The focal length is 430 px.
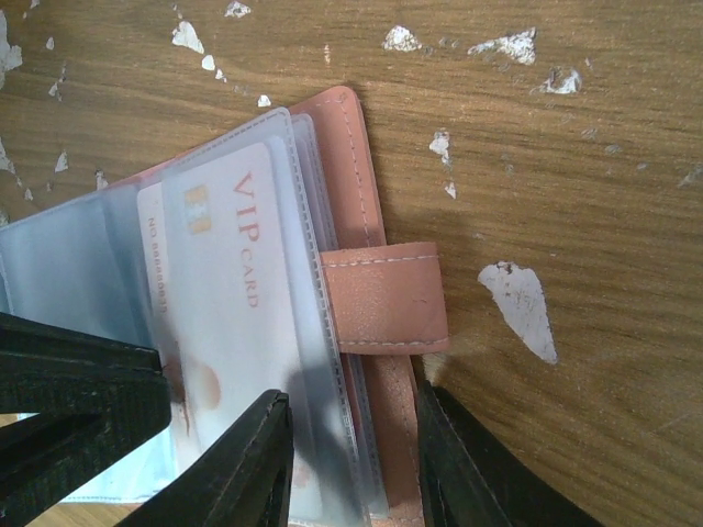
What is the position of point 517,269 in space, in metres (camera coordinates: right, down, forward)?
(0.033, 0.001, 0.087)

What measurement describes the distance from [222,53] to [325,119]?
0.04m

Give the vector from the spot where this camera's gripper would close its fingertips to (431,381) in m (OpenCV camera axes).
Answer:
(0.017, -0.007, 0.001)

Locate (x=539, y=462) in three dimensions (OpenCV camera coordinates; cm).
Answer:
(3.8, 4.1, 8.7)

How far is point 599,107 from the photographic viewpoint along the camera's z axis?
0.08m

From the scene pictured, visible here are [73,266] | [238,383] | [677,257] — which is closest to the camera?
[677,257]

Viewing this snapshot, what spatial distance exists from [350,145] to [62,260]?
111 mm

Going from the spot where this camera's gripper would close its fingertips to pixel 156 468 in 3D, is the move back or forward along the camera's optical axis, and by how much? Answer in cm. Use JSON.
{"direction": "forward", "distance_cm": 3.2}

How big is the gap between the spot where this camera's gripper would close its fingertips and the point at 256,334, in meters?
0.03

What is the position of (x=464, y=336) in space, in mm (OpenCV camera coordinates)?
(24, 15, 93)

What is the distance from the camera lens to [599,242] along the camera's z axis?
0.08 m

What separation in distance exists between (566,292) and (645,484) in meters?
0.04

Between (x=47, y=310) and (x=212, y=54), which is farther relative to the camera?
(x=47, y=310)

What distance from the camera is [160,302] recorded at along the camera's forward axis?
12.1cm

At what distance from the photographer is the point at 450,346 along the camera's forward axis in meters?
0.09

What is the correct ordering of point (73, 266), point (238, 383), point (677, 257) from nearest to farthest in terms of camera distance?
point (677, 257) < point (238, 383) < point (73, 266)

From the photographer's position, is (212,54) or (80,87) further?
(80,87)

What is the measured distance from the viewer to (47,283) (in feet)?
0.48

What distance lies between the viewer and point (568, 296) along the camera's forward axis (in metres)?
0.08

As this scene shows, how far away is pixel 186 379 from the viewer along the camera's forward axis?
0.12 metres

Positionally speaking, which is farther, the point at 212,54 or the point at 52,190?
the point at 52,190

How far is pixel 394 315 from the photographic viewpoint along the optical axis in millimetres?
85

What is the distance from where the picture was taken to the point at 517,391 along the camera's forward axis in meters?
0.09

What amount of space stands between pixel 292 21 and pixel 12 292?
0.454ft

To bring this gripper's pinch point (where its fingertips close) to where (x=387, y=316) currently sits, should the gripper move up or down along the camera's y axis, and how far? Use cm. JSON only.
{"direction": "up", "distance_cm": 2.3}
